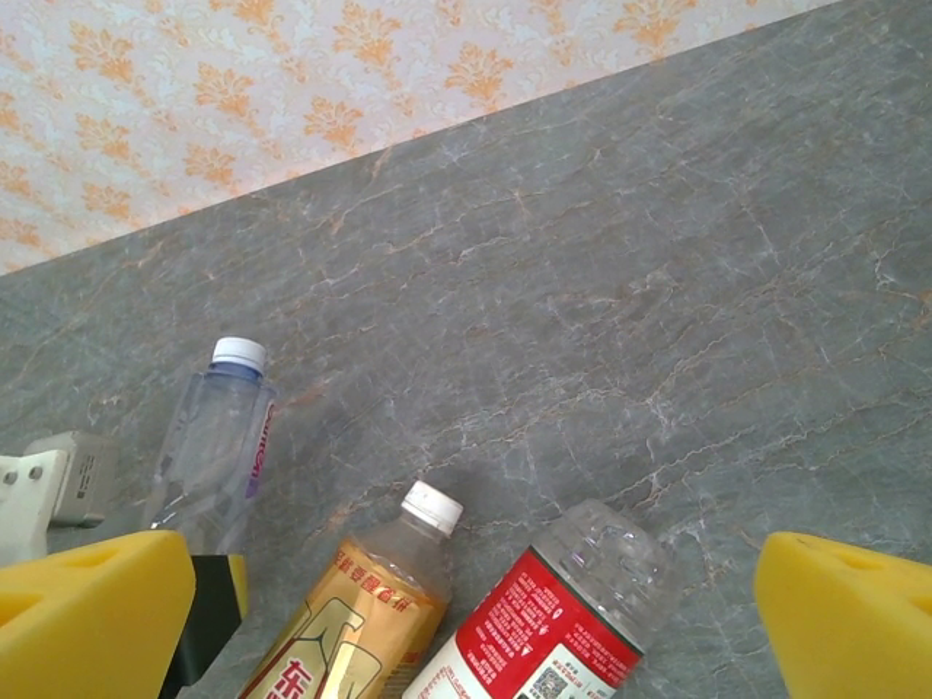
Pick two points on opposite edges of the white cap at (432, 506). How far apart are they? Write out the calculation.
Physical span: about 3.0 cm
Edge pixels: (408, 492), (457, 521)
Apparent span = sqrt((457 - 408)^2 + (521 - 492)^2) = 57 px
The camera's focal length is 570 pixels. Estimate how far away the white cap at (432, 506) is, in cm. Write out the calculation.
Distance from the camera = focal length * physical span / apparent span = 570 * 3.0 / 57 = 30.0 cm
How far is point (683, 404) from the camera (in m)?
0.317
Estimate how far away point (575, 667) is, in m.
0.227
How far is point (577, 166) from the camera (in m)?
0.432
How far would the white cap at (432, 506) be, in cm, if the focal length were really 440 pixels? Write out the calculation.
Distance from the camera = focal length * physical span / apparent span = 440 * 3.0 / 57 = 23.2 cm
